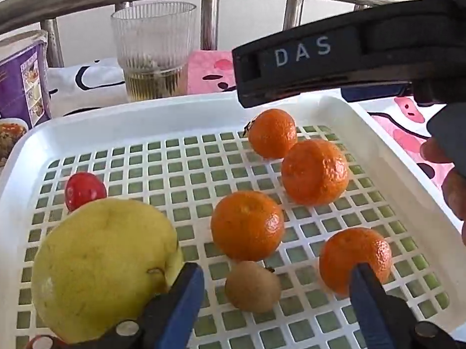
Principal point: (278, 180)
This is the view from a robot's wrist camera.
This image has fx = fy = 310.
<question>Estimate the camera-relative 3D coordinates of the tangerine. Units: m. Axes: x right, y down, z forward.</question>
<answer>-0.002, -0.041, 0.221</answer>
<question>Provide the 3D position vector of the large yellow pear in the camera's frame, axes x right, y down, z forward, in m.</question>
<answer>-0.057, 0.026, 0.088</answer>
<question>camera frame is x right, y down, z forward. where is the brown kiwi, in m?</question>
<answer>-0.011, 0.047, 0.142</answer>
